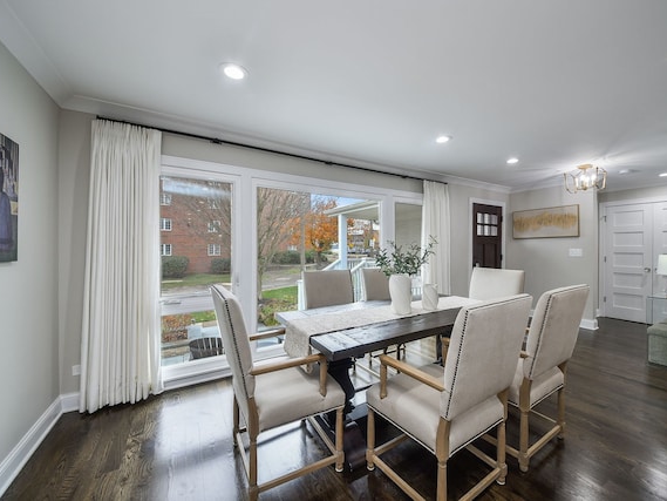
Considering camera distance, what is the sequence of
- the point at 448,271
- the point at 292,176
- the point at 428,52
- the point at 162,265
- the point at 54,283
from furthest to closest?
the point at 448,271
the point at 292,176
the point at 162,265
the point at 54,283
the point at 428,52

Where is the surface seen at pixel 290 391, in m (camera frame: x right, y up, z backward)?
(-0.24, -0.81, -1.67)

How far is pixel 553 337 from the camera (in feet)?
5.46

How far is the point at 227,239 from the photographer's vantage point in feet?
10.3

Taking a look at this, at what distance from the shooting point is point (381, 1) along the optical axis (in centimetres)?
138

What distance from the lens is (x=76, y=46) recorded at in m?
1.78

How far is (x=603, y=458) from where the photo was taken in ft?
5.72

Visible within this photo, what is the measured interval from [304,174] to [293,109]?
1056 mm

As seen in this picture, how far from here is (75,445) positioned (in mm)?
2033

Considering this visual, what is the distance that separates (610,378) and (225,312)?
371 centimetres

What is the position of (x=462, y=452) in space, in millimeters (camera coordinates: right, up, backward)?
(841, -1306, -1842)

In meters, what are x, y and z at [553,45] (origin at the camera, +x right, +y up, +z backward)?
(1.27, 1.18, -1.61)

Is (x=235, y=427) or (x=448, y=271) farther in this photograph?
(x=448, y=271)

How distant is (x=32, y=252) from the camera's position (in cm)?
204

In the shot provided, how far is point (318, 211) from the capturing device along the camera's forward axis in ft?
12.0

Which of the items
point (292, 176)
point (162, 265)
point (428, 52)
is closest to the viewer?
point (428, 52)

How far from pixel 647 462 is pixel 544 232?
4.16m

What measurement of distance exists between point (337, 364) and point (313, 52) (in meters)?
2.03

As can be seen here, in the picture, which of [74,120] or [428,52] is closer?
[428,52]

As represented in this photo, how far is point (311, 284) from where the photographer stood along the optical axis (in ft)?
9.42

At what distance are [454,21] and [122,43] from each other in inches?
73.6

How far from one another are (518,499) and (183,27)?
3.08 meters

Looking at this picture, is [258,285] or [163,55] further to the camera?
[258,285]
